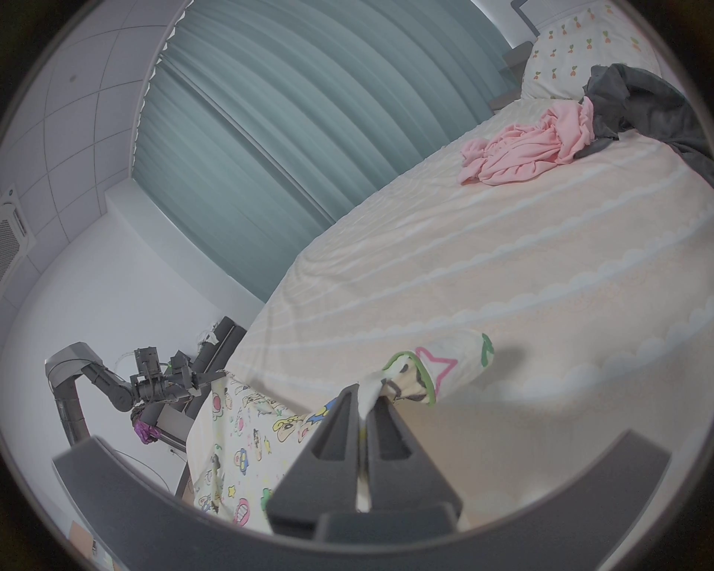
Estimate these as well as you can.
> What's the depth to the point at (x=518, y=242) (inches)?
Estimated at 6.9 in.
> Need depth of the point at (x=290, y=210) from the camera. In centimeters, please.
I'd say 146.0 cm.
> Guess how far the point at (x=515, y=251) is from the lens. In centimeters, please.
Roughly 17.3 cm.
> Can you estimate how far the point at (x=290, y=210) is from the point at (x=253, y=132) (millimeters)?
My estimate is 672 mm.
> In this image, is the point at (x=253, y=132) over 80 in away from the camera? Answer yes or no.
no
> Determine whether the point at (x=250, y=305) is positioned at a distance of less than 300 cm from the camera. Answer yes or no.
yes
